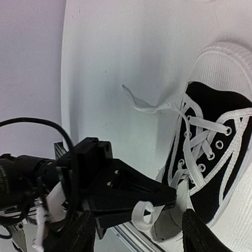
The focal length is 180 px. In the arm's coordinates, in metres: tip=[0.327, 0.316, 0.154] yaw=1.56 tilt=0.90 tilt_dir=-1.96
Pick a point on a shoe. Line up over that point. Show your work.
Shoe: at (221, 152)
Spot straight below the gripper: (221, 168)
Error right in the picture: about -0.003 m
Error up in the picture: about 0.014 m
Picture right, in the arm's axes = (cos(yaw), sin(yaw)) = (cos(1.56), sin(1.56)) = (0.011, 1.000)
Picture up, in the arm's axes = (-sin(yaw), cos(yaw)) = (-1.000, 0.011)
Move = error right * picture right + error up * picture up = -0.003 * (0.011, 1.000) + 0.014 * (-1.000, 0.011) = (-0.014, -0.003) m
Goal = tip + move = (0.327, 0.316) + (-0.014, -0.003) = (0.313, 0.313) m
Length of the move = sqrt((-0.014)^2 + (-0.003)^2) = 0.014 m
Lined up to begin with (within 0.02 m)? 0.014 < 0.02, so yes
